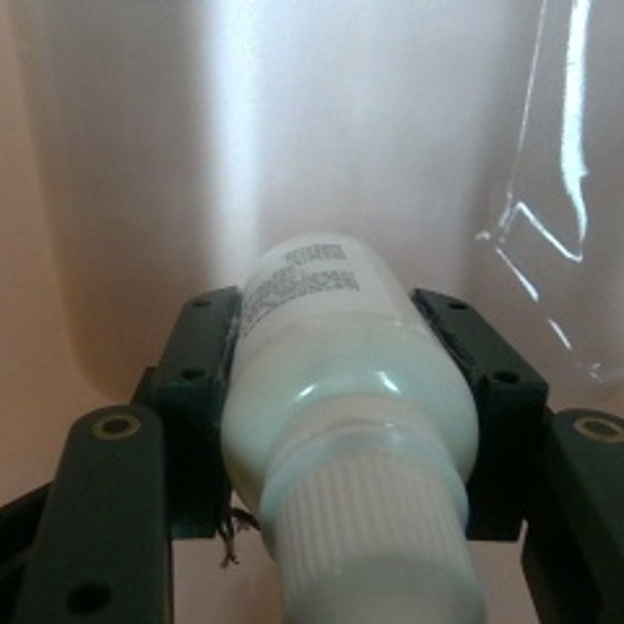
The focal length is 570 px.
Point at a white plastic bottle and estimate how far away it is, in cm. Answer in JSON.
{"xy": [349, 422], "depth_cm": 6.3}
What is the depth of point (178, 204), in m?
0.127
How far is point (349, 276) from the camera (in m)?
0.083
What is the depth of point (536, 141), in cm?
11.8
